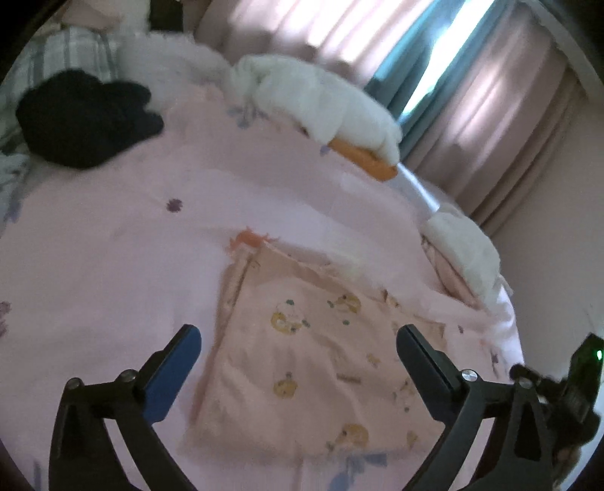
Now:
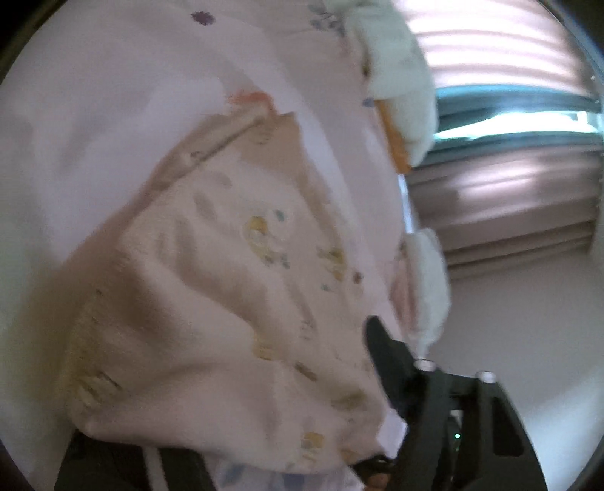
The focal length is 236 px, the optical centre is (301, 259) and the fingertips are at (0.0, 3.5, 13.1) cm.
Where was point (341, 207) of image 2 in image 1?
[343, 256]
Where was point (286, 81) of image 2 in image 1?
[254, 191]
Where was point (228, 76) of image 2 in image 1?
[216, 236]
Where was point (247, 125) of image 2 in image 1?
[245, 266]
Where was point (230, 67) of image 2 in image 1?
[213, 230]
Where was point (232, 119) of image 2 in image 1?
[236, 265]
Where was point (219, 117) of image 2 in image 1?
[229, 267]
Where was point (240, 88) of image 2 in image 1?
[228, 239]
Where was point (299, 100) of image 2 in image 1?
[274, 197]
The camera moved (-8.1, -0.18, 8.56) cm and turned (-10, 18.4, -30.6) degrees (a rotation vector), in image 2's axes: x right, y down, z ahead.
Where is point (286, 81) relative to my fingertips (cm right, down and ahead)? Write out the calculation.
Same point in image 1: (254, 191)
Lens distortion: noticeable, but triangulation still works here
Without the rotation = (254, 191) rotated by (10, -18.4, 30.6) degrees = (227, 96)
Shift in x = 227 - 286 = -59 px
Pixels from centre = 227 - 301 = -74 px
Depth = (focal length · move right - pixels from centre · move ahead) / shift = (236 · (-8.1) - (-74) · 8.56) / (-59) = (-1911.6 - (-633.44)) / (-59) = -1278.16 / (-59) = 21.7 cm
Right of the camera ≈ -1.8 cm
Down from the camera ≈ -21.0 cm
From the fingertips = (right, down, depth) - fingertips = (-1.8, -21.0, 21.7) - (0.0, 3.5, 13.1) = (-1.8, -24.5, 8.6) cm
Is that point where the fingertips would close? no
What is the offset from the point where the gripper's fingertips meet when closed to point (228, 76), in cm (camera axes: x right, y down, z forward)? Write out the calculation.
Same point in image 1: (216, 236)
Lens distortion: too large to triangulate
Estimated depth ≈ 12.8 cm
Right of the camera ≈ -5.4 cm
Down from the camera ≈ -13.5 cm
From the fingertips = (right, down, depth) - fingertips = (-5.4, -13.5, 12.8) - (0.0, 3.5, 13.1) = (-5.4, -17.0, -0.3) cm
Is that point where the fingertips would close? no
